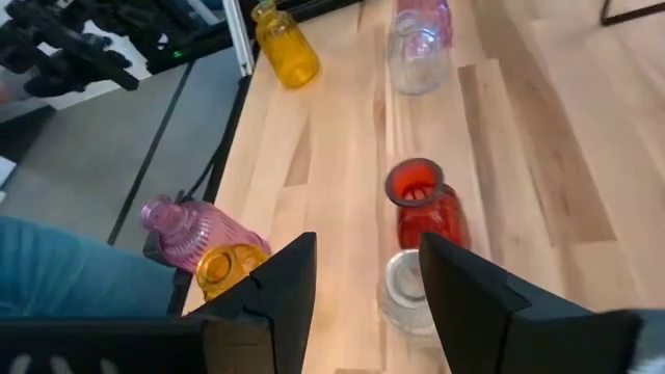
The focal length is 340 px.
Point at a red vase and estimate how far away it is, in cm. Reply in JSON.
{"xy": [430, 213], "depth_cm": 22.0}
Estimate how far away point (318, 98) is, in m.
0.469
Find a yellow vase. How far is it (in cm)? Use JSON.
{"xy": [283, 42], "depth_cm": 45.0}
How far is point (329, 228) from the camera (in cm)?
35.0
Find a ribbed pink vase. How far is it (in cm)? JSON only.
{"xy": [194, 228], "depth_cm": 28.5}
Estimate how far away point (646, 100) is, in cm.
29.5
